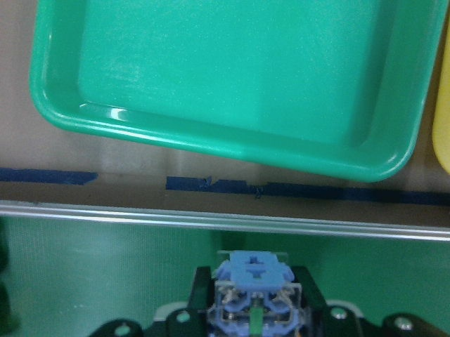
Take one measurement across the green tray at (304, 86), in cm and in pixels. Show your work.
Physical span ≈ 25.0 cm
Edges: (31, 90), (427, 90)
Span in pixels = 427 - 31 = 396 px
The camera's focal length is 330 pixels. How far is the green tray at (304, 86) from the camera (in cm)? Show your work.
Depth = focal length · physical span / span in pixels = 330 · 25.0 / 396 = 20.8 cm
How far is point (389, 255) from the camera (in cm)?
17.8
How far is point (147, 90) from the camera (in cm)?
23.0
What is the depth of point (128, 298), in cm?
17.7
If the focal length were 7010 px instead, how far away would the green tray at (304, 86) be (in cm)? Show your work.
Depth = focal length · physical span / span in pixels = 7010 · 25.0 / 396 = 442.6 cm
